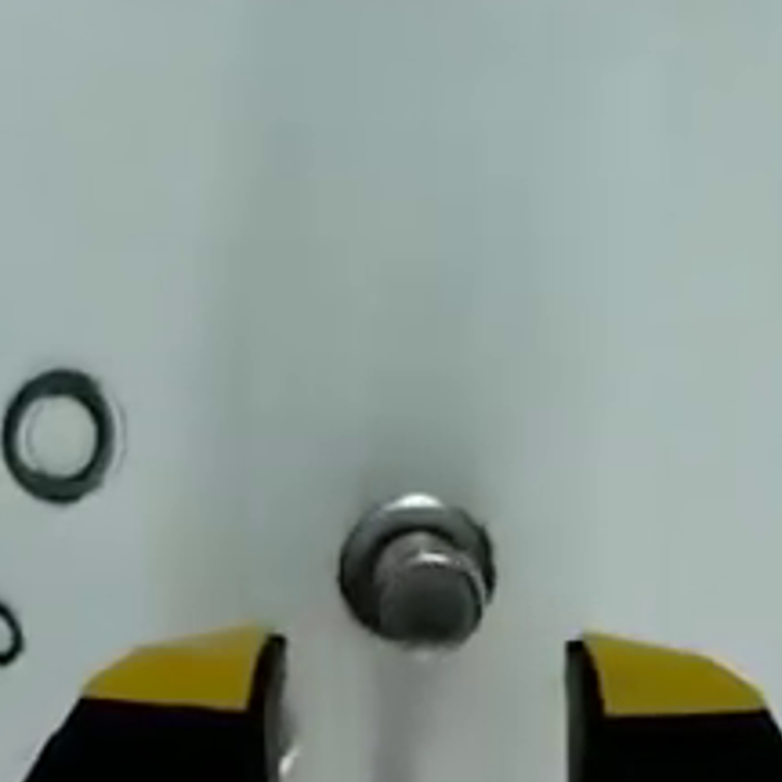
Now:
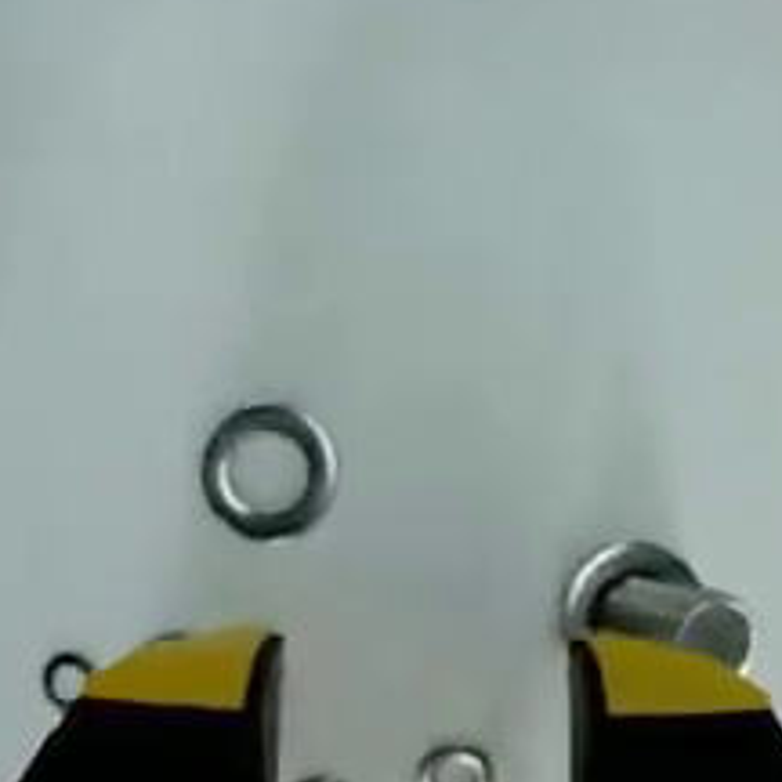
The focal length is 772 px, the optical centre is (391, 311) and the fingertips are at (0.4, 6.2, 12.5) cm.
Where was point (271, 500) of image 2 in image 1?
[89, 469]
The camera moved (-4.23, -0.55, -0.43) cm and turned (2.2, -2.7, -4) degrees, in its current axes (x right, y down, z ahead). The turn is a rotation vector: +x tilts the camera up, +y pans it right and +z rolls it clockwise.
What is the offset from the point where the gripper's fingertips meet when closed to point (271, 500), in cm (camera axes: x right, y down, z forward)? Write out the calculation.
Same point in image 1: (89, 469)
Lens distortion: too large to triangulate
Estimated depth ≈ 18.8 cm
Right of the camera = (x - centre x) × depth / focal length = (271 - 391) × 18.8 / 772 = -2.9 cm
Down from the camera = (y - centre y) × depth / focal length = (500 - 311) × 18.8 / 772 = 4.6 cm
Offset = (right, down, depth) - fingertips = (-2.9, 4.6, 18.8) - (0.4, 6.2, 12.5) = (-3.3, -1.6, 6.3) cm
Would closing now pinch that exact spot? no
